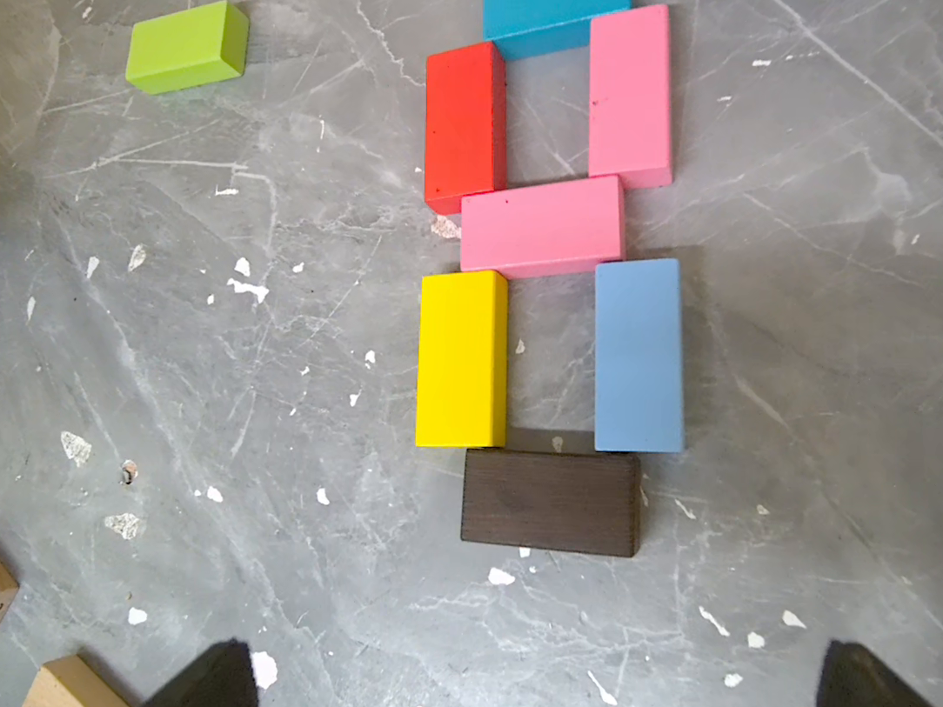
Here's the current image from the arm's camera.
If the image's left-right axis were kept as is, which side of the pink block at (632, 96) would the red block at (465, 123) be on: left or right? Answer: left
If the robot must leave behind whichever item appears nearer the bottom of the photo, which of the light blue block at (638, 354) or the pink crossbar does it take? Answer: the pink crossbar
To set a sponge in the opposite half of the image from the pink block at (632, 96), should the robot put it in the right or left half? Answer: left
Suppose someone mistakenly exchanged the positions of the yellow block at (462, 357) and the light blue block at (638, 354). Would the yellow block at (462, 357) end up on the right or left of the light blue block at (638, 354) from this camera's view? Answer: right
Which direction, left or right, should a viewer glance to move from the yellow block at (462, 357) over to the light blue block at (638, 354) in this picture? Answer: right
